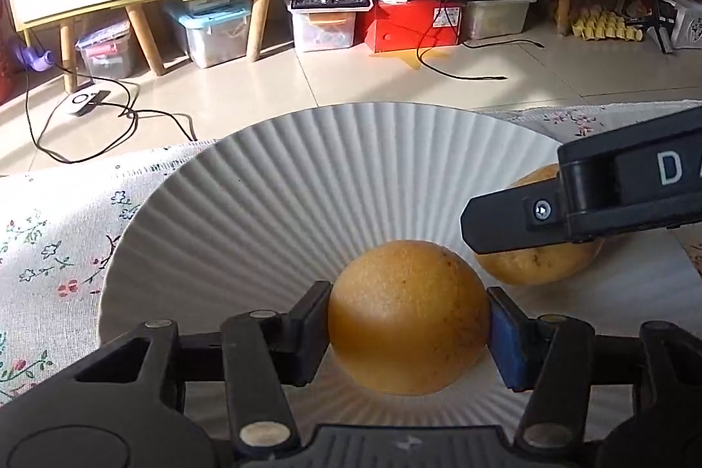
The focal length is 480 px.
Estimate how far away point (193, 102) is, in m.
0.89
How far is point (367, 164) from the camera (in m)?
0.21
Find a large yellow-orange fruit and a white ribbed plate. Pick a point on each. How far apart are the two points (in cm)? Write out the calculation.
Large yellow-orange fruit: pixel (410, 312), depth ≈ 12.1 cm
White ribbed plate: pixel (273, 210), depth ≈ 18.6 cm
Difference across the image ≈ 5.8 cm
Depth difference = 18.6 - 12.1 = 6.5 cm
Total distance = sqrt(difference across the image^2 + depth difference^2) = sqrt(5.8^2 + 6.5^2) = 8.7 cm
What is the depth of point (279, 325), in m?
0.10
